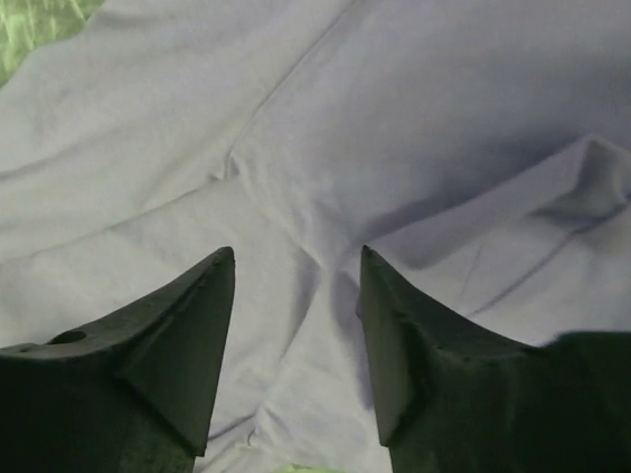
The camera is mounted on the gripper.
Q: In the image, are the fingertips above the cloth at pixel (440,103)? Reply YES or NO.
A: NO
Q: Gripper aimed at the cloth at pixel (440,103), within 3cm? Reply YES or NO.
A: NO
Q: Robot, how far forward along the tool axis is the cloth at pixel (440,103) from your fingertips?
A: roughly 1.9in
